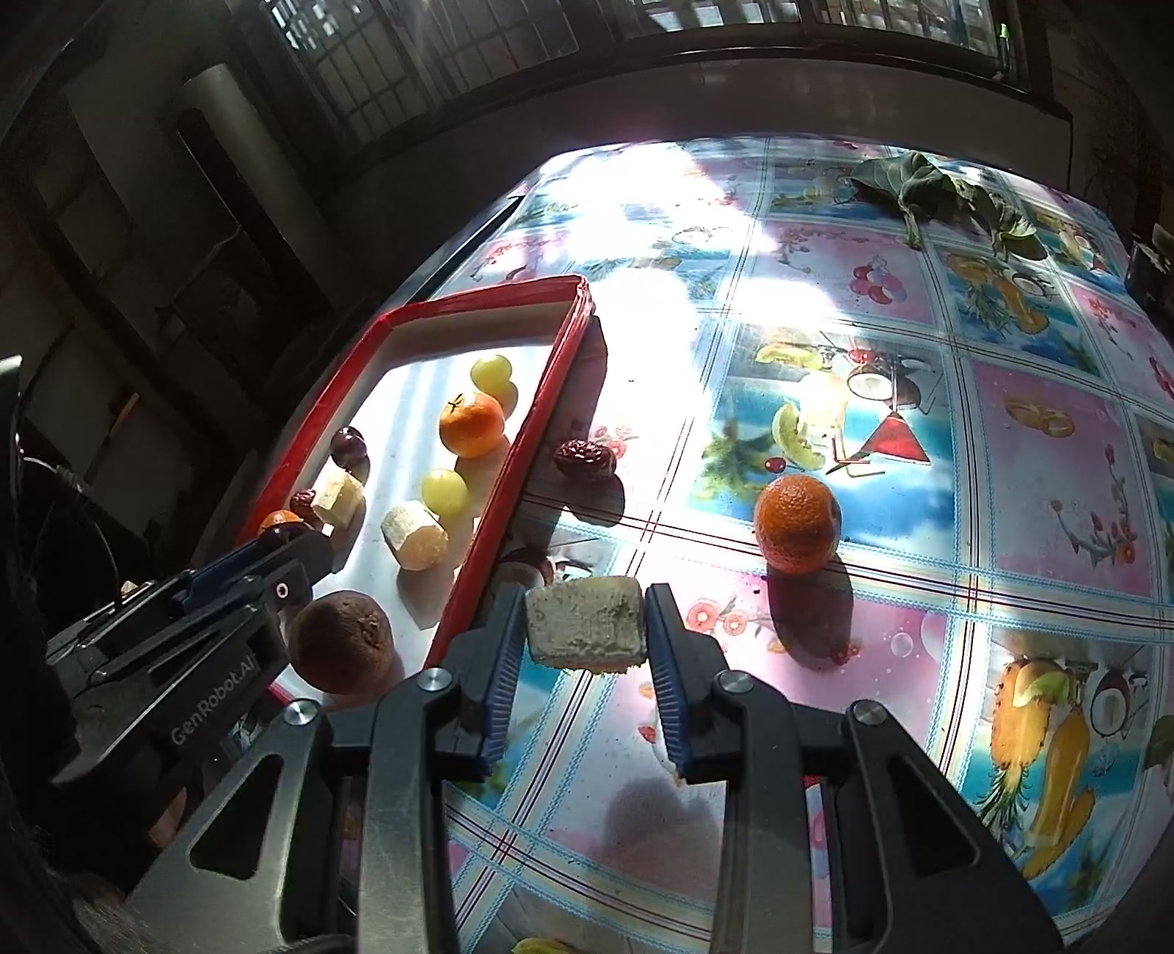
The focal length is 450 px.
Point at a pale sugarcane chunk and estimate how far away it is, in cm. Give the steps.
Pixel: (417, 541)
Edge pixels: (395, 506), (434, 565)
Size in pixels = √((434 − 395)² + (565 − 506)²) = 71 px
Real size ≈ 3.4 cm
Distance from the camera = focal length × real size / size in pixels = 450 × 3.4 / 71 = 21.5 cm
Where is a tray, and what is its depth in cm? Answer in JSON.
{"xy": [409, 362], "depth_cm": 33.9}
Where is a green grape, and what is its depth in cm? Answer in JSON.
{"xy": [442, 492], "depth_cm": 21.6}
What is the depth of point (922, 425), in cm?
17.0
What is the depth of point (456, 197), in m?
1.324
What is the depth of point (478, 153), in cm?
117.5
